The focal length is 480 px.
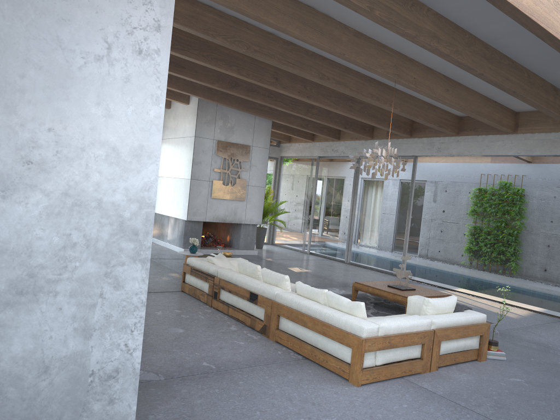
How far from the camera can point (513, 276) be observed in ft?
42.8

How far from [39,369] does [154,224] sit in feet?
36.2

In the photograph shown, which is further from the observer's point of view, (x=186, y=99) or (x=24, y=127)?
(x=186, y=99)

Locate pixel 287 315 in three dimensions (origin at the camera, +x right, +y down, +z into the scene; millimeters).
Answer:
(83, 1097, 5054)

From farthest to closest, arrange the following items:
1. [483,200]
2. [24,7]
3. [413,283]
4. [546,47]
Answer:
[483,200]
[413,283]
[546,47]
[24,7]

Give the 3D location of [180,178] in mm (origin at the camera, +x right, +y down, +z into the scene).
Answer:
(-2359, -756, 11462)

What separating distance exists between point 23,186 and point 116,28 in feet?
2.33

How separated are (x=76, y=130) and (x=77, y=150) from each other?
8 cm

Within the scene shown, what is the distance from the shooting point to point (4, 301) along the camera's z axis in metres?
1.77

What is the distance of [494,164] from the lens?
13703 millimetres

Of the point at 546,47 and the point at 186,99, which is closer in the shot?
the point at 546,47

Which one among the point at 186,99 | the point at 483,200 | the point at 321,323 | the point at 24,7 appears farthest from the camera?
the point at 483,200

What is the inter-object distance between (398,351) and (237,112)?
8194 millimetres

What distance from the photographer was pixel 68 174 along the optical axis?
73.4 inches

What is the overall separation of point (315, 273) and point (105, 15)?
873 cm

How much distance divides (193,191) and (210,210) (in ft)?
2.02

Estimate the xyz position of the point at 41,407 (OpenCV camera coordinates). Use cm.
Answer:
(-93, 76, 188)

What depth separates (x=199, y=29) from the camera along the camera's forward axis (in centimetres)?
640

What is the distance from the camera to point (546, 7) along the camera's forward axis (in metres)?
4.66

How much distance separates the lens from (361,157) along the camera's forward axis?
40.0ft

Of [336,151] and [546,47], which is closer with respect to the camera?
[546,47]

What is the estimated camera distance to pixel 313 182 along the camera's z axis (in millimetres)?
13564

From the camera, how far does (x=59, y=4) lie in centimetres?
179
